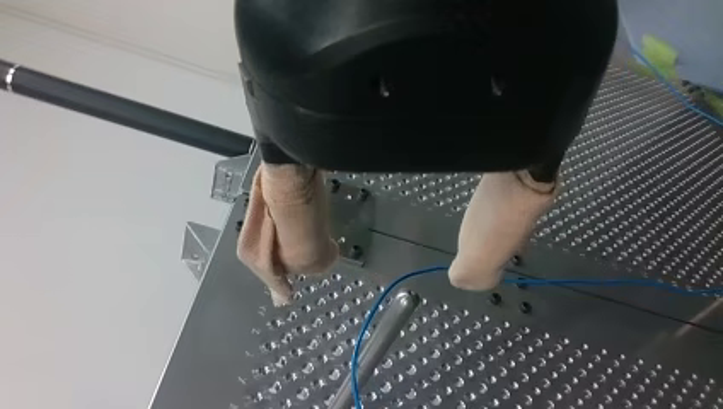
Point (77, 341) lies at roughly 1072 millimeters from the camera.
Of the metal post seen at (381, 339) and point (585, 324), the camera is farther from point (585, 324).
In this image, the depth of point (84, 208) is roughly 1300 millimeters.
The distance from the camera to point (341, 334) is 407 millimeters.
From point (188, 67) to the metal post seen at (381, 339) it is 1689 millimeters.
